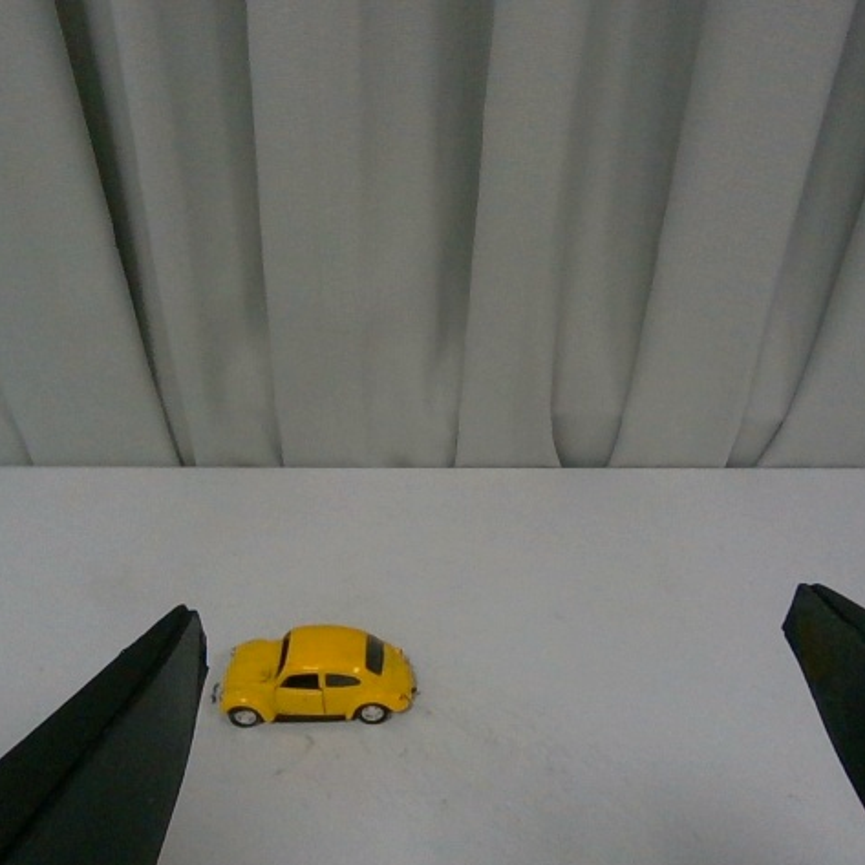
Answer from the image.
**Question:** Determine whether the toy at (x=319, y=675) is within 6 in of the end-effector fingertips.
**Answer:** no

